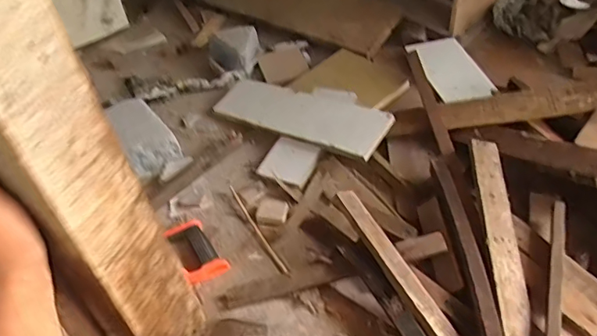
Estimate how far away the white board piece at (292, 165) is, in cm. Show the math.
Edges: (266, 154), (314, 169)
Real span ~ 10.2 cm
Apparent span = sqrt((314 - 266)**2 + (169 - 154)**2) = 50 px
Focal length ~ 520 px
Distance from the camera = focal length * real span / apparent span = 520 * 10.2 / 50 = 106.1 cm
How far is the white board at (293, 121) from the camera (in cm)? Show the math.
Edges: (229, 90), (382, 139)
Real span ~ 34.6 cm
Apparent span = sqrt((382 - 229)**2 + (139 - 90)**2) = 161 px
Distance from the camera = focal length * real span / apparent span = 520 * 34.6 / 161 = 111.8 cm
